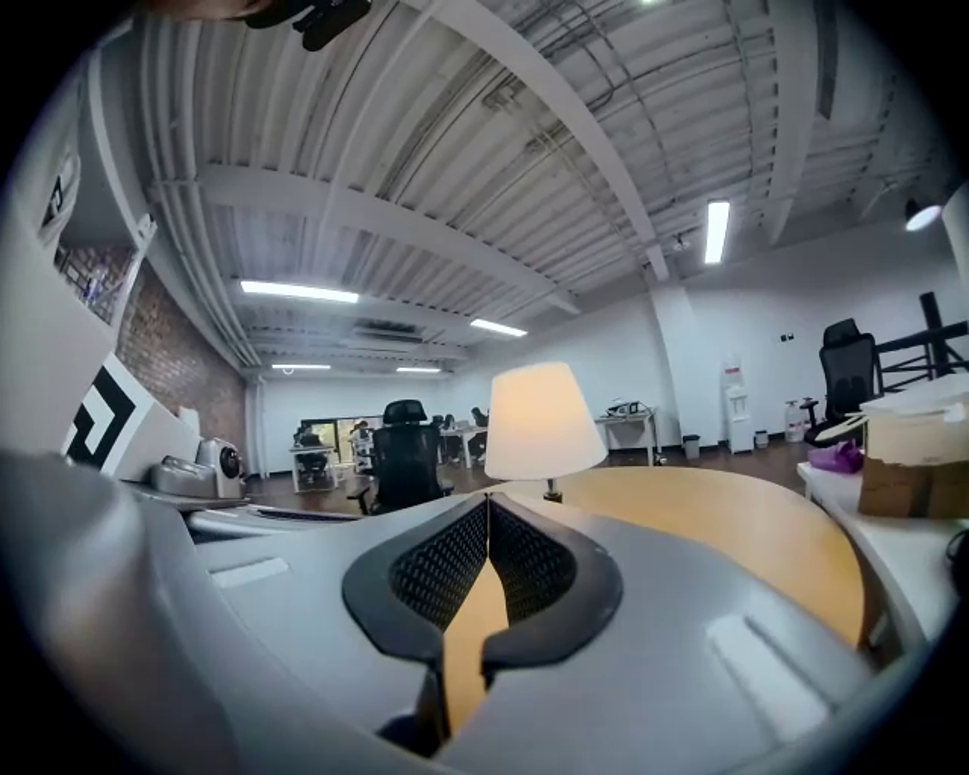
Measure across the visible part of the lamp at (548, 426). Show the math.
Physical size ~ 17.9 cm
Edge pixels: (544, 481), (553, 361)
Size in the image = sqrt((553 - 544)**2 + (481 - 361)**2) = 120 px
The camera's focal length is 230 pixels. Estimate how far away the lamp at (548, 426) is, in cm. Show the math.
Distance = focal length * physical size / size in the image = 230 * 17.9 / 120 = 34.3 cm
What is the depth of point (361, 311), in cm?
309.6
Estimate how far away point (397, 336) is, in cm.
427.6
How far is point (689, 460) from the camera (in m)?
2.414
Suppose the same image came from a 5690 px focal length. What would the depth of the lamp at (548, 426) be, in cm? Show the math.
Distance = focal length * physical size / size in the image = 5690 * 17.9 / 120 = 848.8 cm
